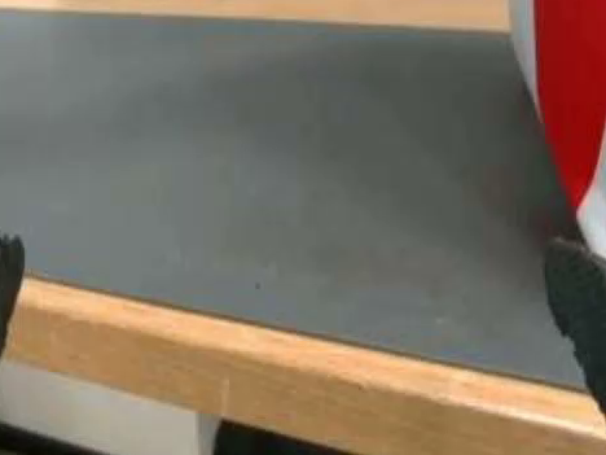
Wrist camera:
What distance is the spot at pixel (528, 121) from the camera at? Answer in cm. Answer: 40 centimetres
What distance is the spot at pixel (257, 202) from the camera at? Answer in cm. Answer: 32 centimetres
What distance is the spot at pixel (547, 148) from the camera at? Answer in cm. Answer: 37 centimetres
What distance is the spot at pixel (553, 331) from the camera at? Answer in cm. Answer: 24 centimetres
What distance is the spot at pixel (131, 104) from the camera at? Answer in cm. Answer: 43 centimetres
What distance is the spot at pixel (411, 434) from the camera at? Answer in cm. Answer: 23 centimetres
